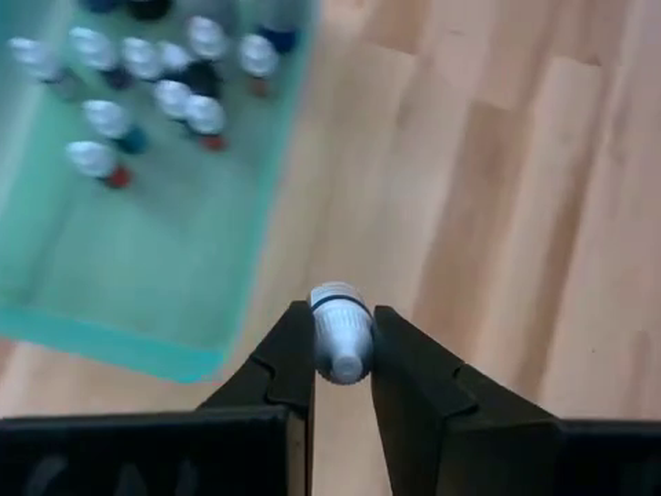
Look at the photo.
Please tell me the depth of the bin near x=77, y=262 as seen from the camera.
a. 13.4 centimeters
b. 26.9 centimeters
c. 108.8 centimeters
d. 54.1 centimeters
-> b
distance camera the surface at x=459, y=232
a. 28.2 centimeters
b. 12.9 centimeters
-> a
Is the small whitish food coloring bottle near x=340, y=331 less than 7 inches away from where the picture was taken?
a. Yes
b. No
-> a
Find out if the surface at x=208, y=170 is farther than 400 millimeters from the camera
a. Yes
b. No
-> b
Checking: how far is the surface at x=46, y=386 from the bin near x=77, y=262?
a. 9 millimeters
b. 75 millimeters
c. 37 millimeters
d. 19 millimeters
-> b
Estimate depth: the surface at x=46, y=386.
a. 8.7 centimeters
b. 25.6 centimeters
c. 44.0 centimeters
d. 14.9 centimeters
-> b
